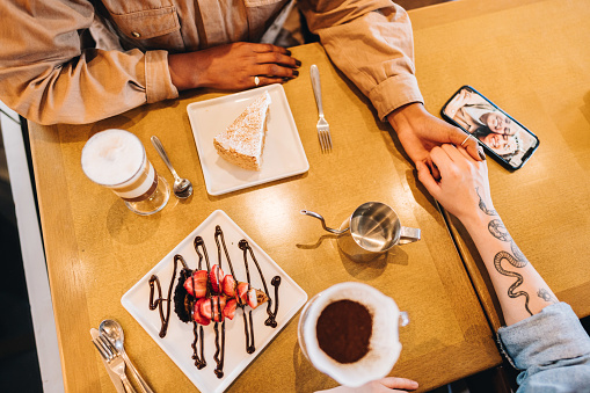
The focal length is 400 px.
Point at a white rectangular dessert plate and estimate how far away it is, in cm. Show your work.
Pixel: (275, 143)
Opposite edges: (192, 133), (303, 148)
Size in pixels = sqrt((303 - 192)^2 + (148 - 133)^2) = 112 px
True size ≈ 16.2 cm
Distance = focal length * true size / size in pixels = 400 * 16.2 / 112 = 57.9 cm
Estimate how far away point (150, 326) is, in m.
0.501
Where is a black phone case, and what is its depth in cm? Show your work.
Pixel: (483, 145)
Opposite edges: (450, 97), (527, 160)
Size in pixels = sqrt((527 - 450)^2 + (160 - 97)^2) = 99 px
True size ≈ 14.7 cm
Distance = focal length * true size / size in pixels = 400 * 14.7 / 99 = 59.4 cm
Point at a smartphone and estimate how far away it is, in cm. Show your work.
Pixel: (490, 128)
Opposite edges: (451, 97), (530, 157)
Size in pixels = sqrt((530 - 451)^2 + (157 - 97)^2) = 99 px
True size ≈ 15.0 cm
Distance = focal length * true size / size in pixels = 400 * 15.0 / 99 = 60.6 cm
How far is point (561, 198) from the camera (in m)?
0.588
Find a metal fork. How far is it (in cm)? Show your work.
Pixel: (320, 109)
Opposite edges: (313, 64), (327, 151)
Size in pixels = sqrt((327 - 313)^2 + (151 - 64)^2) = 88 px
True size ≈ 13.0 cm
Distance = focal length * true size / size in pixels = 400 * 13.0 / 88 = 59.1 cm
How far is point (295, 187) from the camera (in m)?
0.572
